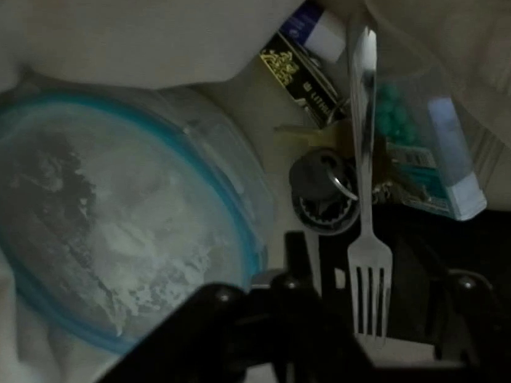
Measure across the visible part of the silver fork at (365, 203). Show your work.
Actual size ≈ 18.2 cm
Endpoints: (352, 16), (375, 337)
Apparent size = √((375 - 352)² + (337 - 16)²) = 322 px
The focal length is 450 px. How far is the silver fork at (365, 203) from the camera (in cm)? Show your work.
Depth = focal length × actual size / apparent size = 450 × 18.2 / 322 = 25.4 cm
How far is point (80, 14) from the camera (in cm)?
15.6
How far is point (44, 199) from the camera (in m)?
0.233
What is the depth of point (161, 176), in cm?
20.9
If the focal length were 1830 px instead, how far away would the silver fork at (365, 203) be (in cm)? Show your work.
Depth = focal length × actual size / apparent size = 1830 × 18.2 / 322 = 103.4 cm
